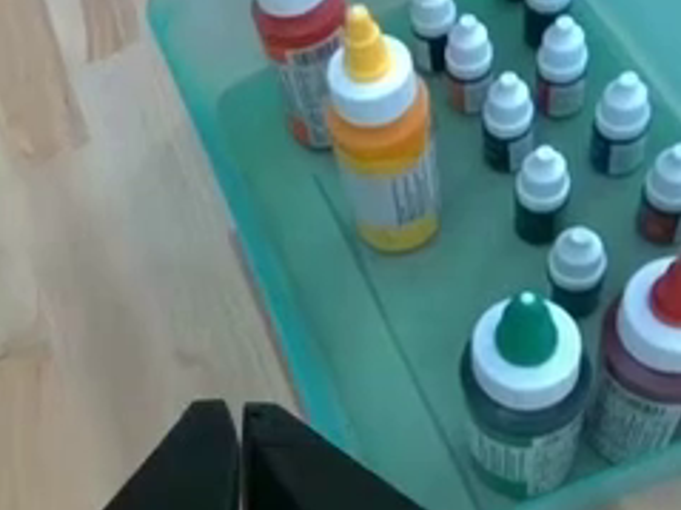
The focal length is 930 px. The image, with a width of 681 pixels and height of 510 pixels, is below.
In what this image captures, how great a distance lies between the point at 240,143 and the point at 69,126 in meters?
0.090

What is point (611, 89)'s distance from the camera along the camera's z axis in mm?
356

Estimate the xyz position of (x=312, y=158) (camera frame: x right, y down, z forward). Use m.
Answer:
(-0.014, -0.042, 0.414)

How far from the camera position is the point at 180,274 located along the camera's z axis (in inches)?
15.57

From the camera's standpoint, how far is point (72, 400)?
374 millimetres

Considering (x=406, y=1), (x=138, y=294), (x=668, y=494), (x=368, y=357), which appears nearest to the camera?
(x=668, y=494)

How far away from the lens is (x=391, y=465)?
1.127 feet

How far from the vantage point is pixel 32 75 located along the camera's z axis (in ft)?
1.529

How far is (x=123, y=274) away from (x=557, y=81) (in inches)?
7.57

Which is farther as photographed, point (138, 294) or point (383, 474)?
point (138, 294)

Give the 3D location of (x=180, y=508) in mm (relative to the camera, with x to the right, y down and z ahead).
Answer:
(-13, 21, 75)

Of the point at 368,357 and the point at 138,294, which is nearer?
the point at 368,357

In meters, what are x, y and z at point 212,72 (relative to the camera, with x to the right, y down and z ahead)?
(-0.062, -0.086, 0.439)

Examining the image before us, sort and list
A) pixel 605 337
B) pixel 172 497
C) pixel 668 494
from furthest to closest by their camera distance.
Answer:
pixel 668 494 → pixel 605 337 → pixel 172 497

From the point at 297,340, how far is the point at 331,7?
12.7 cm

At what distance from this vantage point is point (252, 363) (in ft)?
1.217

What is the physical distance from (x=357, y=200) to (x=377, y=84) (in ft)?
0.210

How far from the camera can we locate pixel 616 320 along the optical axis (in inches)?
10.56

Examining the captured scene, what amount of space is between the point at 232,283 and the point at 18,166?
13.4 centimetres

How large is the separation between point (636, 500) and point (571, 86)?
15.9cm

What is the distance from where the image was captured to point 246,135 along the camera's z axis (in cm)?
42.6

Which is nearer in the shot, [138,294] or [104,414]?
[104,414]

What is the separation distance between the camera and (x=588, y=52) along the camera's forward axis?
416 mm
